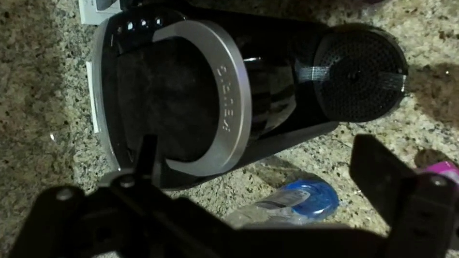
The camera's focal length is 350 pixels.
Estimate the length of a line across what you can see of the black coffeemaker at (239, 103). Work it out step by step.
Physical size ≈ 35.4 cm
Endpoints: (93, 84), (366, 120)
Size in the image = √((366 − 93)² + (120 − 84)²) = 275 px
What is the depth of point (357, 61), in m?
0.463
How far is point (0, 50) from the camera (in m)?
0.481
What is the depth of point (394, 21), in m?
0.457
